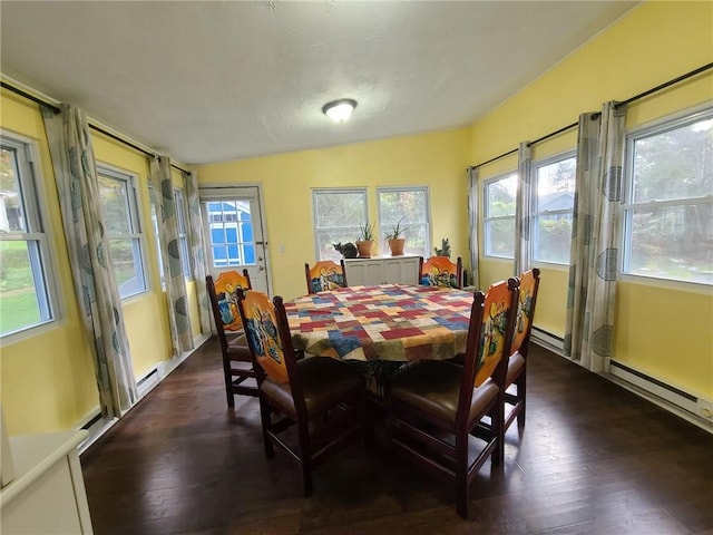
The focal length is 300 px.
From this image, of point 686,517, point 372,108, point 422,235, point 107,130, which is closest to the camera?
point 686,517

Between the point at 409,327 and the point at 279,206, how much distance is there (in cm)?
300

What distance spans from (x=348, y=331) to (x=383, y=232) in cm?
293

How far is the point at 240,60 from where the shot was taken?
1.81m

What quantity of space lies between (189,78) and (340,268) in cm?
186

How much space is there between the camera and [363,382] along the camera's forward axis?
5.47 ft

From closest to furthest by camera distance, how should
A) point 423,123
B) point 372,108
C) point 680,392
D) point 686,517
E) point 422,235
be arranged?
point 686,517 < point 680,392 < point 372,108 < point 423,123 < point 422,235

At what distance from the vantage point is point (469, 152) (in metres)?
4.32

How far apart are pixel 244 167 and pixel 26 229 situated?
2.46 metres

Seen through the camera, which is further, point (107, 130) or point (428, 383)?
point (107, 130)

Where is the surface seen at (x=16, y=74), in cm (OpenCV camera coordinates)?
(-177, -101, 158)

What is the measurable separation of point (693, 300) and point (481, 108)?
9.26 ft

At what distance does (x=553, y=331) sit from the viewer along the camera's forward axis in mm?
3057

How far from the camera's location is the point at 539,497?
138 centimetres

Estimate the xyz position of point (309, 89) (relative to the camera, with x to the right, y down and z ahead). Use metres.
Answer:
(-0.36, -1.36, 2.32)

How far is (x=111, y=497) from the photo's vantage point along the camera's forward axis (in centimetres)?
149

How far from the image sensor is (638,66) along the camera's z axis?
2104 millimetres

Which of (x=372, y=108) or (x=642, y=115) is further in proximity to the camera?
(x=372, y=108)

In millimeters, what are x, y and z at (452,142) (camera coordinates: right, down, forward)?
(1365, -1776, 4281)

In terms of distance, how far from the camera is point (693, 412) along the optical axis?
1.83 metres

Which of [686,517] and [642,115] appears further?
[642,115]

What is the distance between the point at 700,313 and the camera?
1.85m

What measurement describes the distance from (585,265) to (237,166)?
3902 mm
